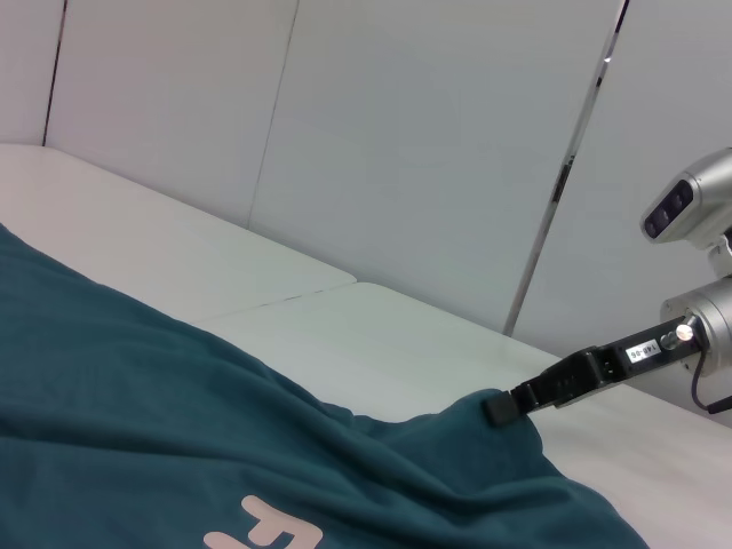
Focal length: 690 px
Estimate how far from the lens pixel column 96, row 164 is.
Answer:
42.4 inches
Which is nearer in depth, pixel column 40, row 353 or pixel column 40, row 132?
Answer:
pixel column 40, row 353
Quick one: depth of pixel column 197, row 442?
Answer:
15.3 inches
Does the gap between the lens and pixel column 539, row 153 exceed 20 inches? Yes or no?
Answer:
yes
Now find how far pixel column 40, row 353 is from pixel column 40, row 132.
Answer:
29.6 inches
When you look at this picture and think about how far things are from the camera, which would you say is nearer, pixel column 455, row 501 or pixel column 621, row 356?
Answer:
pixel column 455, row 501
